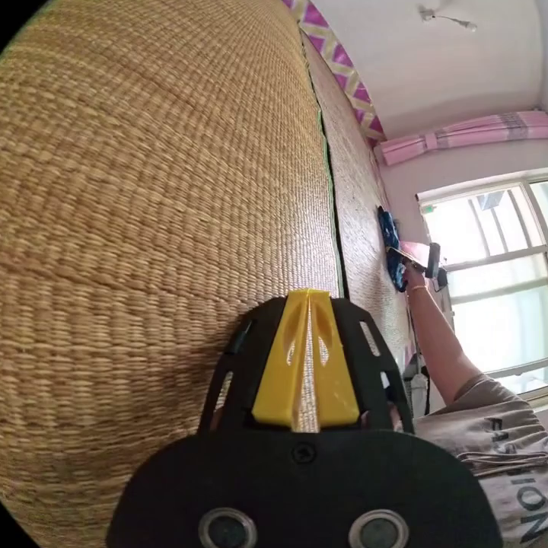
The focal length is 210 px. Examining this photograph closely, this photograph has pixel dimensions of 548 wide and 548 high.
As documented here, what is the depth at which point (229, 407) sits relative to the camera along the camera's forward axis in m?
0.063

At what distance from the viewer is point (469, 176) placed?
1280 millimetres

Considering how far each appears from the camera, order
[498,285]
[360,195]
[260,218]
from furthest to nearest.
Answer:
[498,285] > [360,195] > [260,218]

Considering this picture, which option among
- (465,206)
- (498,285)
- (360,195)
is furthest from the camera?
(465,206)

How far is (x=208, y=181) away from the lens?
0.442 ft

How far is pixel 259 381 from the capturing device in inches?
2.81

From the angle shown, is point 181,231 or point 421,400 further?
point 421,400

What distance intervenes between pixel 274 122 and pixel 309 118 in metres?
0.171

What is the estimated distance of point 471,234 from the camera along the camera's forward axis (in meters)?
1.354

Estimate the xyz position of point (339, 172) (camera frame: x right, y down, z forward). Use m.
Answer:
(0.141, -0.233, 0.442)

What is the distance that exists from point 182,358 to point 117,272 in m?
0.050

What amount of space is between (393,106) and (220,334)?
2.330 m

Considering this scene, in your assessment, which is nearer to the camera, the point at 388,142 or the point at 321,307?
the point at 321,307

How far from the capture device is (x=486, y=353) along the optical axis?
3.600 feet

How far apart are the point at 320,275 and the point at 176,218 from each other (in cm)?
17.1

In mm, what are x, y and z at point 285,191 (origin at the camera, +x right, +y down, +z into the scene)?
(9, -85, 212)

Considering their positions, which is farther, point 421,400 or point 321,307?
point 421,400

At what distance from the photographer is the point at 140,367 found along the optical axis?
80 mm

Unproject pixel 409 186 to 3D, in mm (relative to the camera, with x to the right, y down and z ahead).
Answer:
(1219, -840, 1636)

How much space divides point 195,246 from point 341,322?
0.088m

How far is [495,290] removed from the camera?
1143 millimetres

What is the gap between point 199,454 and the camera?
4.4 cm

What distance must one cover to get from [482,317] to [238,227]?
80.66 inches
